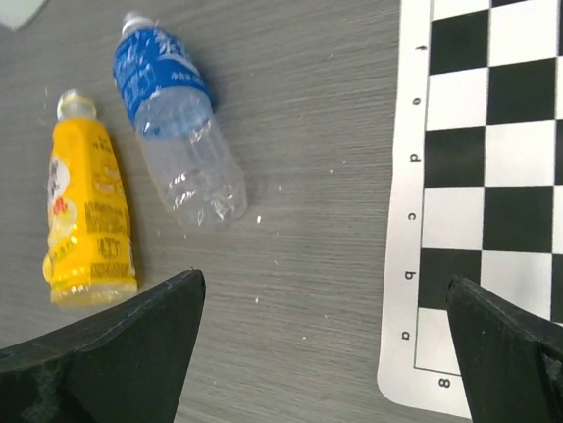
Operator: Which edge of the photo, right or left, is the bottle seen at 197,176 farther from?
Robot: right
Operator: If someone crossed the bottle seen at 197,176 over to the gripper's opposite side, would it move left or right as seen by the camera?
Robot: right
